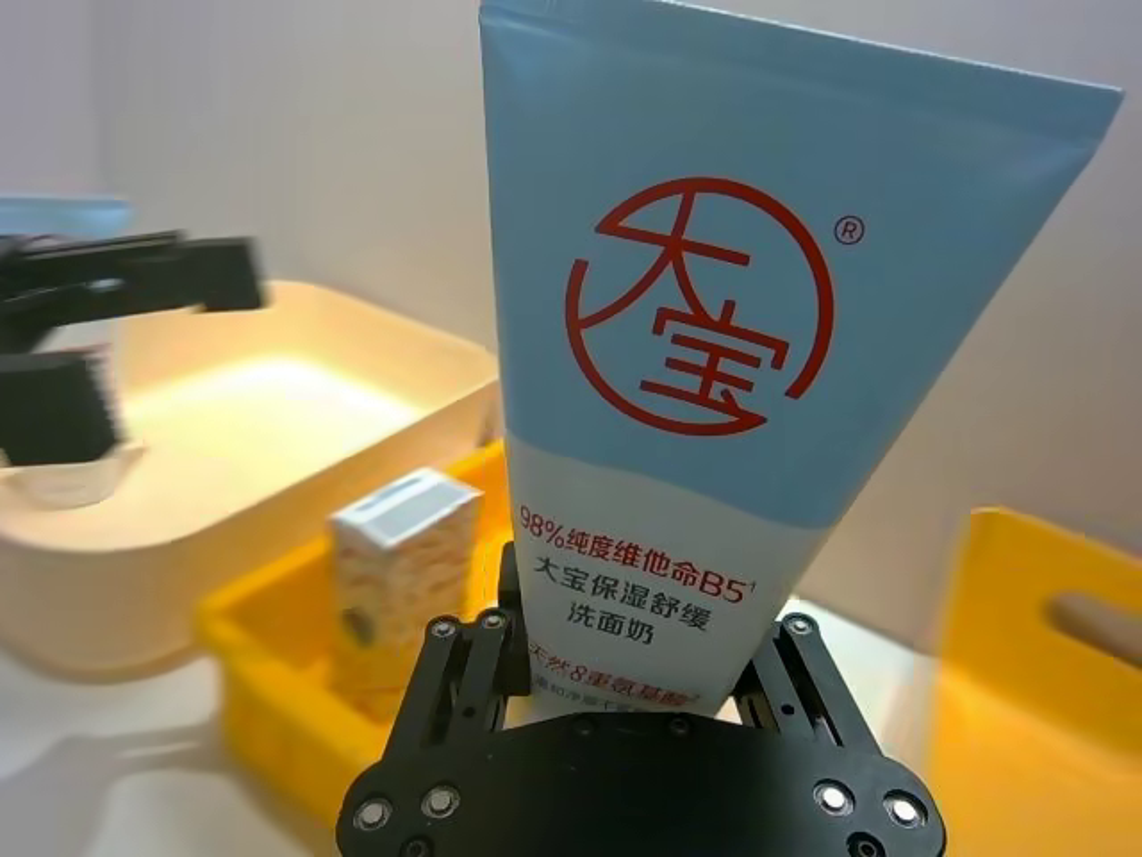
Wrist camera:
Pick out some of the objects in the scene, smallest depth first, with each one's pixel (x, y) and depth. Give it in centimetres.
- small cardboard box: [404, 550], 28.6 cm
- yellow plastic basket: [270, 631], 30.3 cm
- yellow cutting board: [1035, 736], 41.2 cm
- beige plastic basin: [252, 429], 53.5 cm

